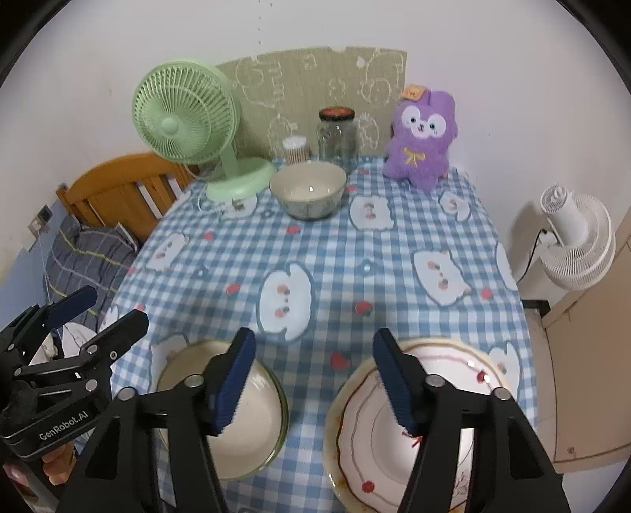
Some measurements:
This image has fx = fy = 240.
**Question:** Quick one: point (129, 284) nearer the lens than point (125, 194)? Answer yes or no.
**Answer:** Yes.

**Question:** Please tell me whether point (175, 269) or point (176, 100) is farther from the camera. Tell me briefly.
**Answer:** Point (175, 269) lies farther out.

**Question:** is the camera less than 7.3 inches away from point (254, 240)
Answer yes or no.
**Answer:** No.

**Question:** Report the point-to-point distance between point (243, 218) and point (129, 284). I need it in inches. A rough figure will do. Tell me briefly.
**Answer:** About 10 inches.

